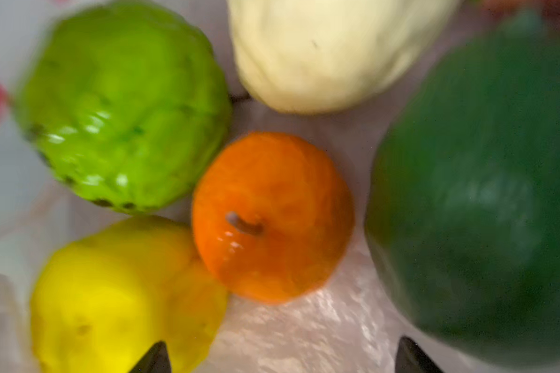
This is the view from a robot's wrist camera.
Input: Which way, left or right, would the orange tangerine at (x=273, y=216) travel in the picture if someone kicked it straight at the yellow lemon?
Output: Left
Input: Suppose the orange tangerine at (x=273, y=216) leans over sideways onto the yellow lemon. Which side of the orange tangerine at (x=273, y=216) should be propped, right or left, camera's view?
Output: Left
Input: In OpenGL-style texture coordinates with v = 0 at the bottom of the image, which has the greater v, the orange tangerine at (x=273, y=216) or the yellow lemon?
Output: The orange tangerine
